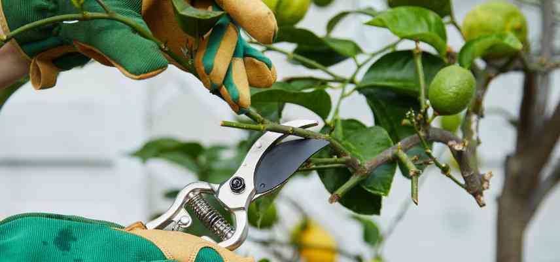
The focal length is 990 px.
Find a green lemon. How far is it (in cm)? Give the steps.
Location: (451, 90)
Edges: (437, 112), (465, 69)
Span in pixels = √((465 − 437)² + (112 − 69)²) = 51 px
Real span ≈ 3.8 cm
Depth = focal length × real span / span in pixels = 990 × 3.8 / 51 = 73.8 cm
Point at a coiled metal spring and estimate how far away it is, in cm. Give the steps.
Location: (210, 217)
Edges: (191, 197), (230, 237)
Span in pixels = √((230 − 191)² + (237 − 197)²) = 56 px
Real span ≈ 3.7 cm
Depth = focal length × real span / span in pixels = 990 × 3.7 / 56 = 65.4 cm
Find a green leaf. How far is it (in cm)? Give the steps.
Location: (363, 151)
Edges: (358, 121), (362, 213)
Span in pixels = √((362 − 358)² + (213 − 121)²) = 92 px
Real span ≈ 7.1 cm
Depth = focal length × real span / span in pixels = 990 × 7.1 / 92 = 76.4 cm
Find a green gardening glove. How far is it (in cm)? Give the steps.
Location: (231, 65)
Edges: (214, 6), (250, 104)
Span in pixels = √((250 − 214)² + (104 − 6)²) = 104 px
Real span ≈ 6.5 cm
Depth = focal length × real span / span in pixels = 990 × 6.5 / 104 = 61.9 cm
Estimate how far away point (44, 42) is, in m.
0.659
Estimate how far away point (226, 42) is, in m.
0.618
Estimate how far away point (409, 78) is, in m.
0.794
